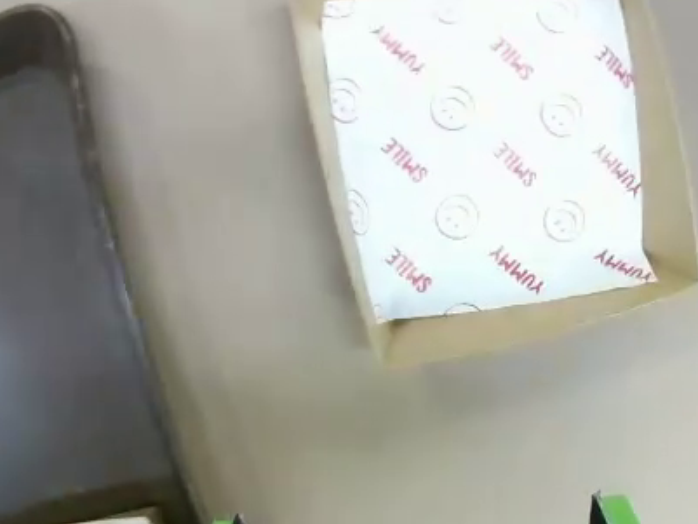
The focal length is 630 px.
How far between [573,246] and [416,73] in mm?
95

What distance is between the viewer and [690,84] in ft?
0.793

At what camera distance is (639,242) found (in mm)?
247

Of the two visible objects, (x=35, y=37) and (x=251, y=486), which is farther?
(x=251, y=486)

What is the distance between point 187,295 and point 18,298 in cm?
7.9

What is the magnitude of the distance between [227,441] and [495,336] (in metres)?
0.121

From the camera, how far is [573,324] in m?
0.229

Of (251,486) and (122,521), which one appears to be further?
(251,486)

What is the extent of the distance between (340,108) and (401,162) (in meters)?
0.032

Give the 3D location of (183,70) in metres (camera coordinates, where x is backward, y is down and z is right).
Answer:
(-0.246, -0.079, -0.068)

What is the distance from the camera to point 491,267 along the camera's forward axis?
250 mm

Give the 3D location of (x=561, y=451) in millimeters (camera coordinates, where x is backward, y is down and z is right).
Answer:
(-257, 83, 93)

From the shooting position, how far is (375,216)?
0.247m

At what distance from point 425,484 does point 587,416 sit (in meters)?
0.077

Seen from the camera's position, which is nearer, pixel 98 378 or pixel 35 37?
pixel 35 37

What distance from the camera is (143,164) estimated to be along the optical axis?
0.250 meters

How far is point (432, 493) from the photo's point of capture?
26.0 cm

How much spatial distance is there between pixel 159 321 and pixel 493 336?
136 mm

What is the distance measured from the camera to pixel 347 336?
0.254 m

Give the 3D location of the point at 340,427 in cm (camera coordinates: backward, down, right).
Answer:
(-25.8, 6.9, -0.4)

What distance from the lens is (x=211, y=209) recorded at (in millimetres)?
250
